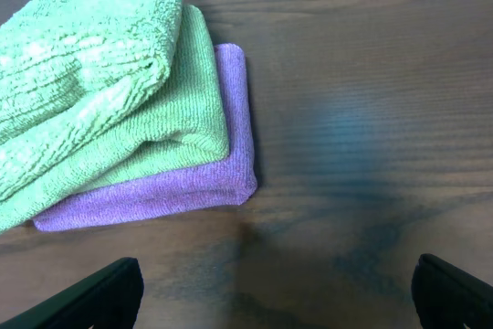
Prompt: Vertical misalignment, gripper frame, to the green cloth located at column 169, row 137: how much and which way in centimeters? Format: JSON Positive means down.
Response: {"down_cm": -1.9}

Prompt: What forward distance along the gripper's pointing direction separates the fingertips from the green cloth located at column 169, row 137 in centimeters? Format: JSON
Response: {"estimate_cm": 7.0}

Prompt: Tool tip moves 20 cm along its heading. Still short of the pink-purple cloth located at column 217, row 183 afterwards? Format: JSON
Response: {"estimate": false}

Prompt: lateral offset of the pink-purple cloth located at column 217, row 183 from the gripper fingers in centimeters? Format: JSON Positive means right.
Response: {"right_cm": -3.0}

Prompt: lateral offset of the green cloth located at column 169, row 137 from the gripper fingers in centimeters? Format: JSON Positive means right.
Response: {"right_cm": -5.1}

